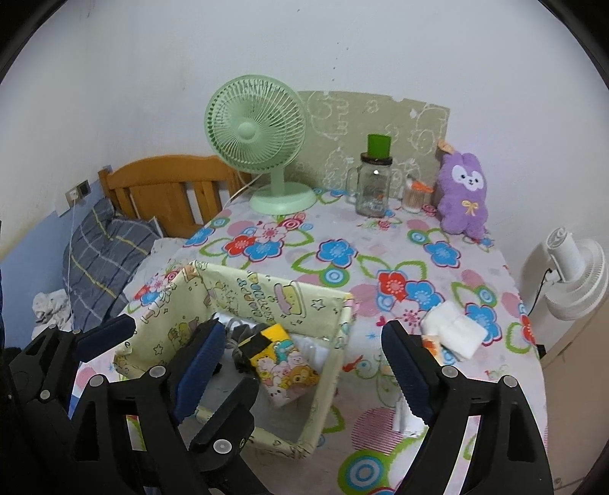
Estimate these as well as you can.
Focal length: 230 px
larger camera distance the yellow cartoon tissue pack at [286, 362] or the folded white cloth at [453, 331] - The folded white cloth
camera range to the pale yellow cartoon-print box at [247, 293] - 0.254 m
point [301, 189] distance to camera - 0.599 m
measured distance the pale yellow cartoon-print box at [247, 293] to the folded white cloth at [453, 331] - 0.261 m
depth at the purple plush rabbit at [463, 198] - 0.426 m
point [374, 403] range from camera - 0.216 m
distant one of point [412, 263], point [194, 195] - Point [194, 195]
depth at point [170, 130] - 0.650 m
